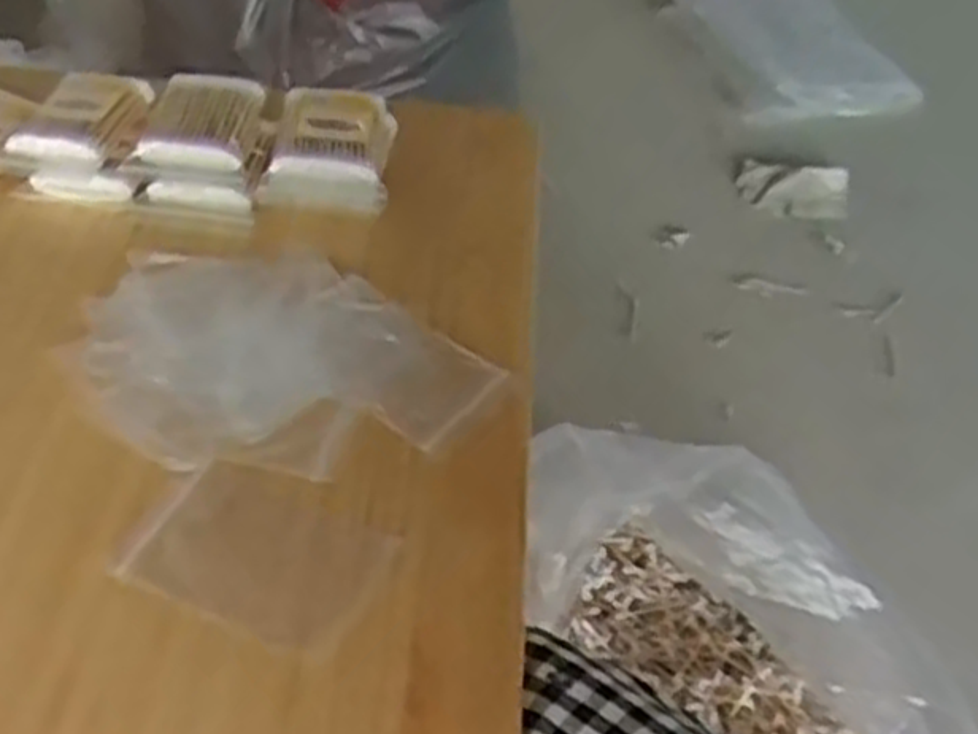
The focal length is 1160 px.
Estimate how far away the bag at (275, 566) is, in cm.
47.4
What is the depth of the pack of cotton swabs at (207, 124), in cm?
65.9
